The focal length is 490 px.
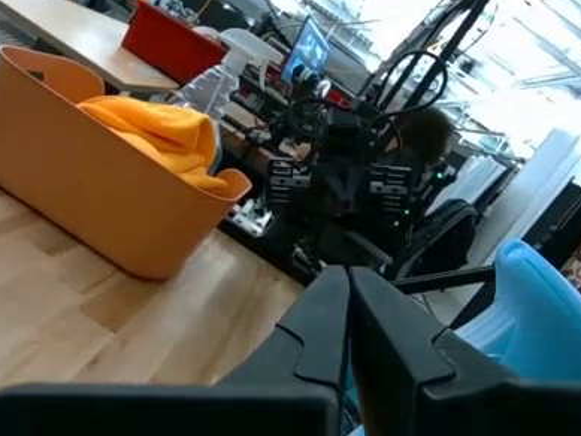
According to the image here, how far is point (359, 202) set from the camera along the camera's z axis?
2.005ft

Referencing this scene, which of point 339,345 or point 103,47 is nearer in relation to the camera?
point 339,345

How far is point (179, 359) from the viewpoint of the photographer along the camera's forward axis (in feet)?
1.413

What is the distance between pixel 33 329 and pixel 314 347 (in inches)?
13.85

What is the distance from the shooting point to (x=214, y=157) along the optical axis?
0.610m

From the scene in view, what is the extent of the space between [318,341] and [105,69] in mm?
1488

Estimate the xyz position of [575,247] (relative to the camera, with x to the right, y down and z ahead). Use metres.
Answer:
(0.454, 0.046, 0.750)

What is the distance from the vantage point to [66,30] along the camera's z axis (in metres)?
1.559

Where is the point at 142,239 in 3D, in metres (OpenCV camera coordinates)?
(-0.143, 0.021, 0.476)

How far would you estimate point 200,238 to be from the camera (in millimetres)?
503

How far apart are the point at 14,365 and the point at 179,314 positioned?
0.606 feet

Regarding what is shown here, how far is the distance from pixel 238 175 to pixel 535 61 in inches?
200.66

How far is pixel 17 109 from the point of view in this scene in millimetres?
454

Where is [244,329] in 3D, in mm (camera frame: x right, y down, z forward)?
(-51, 123, 542)

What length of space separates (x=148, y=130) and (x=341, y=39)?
15.766 ft

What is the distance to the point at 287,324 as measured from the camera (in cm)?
7.6

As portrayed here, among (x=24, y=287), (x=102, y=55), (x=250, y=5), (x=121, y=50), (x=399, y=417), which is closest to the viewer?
(x=399, y=417)

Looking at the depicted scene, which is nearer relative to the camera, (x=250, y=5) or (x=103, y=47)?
(x=103, y=47)

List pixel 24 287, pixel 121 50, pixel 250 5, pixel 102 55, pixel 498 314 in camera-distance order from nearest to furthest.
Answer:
pixel 498 314, pixel 24 287, pixel 102 55, pixel 121 50, pixel 250 5

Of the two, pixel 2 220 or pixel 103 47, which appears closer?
pixel 2 220

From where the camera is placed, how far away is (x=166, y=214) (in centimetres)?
46.5

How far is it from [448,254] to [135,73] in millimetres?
1435

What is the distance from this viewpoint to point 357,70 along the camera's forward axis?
16.292ft
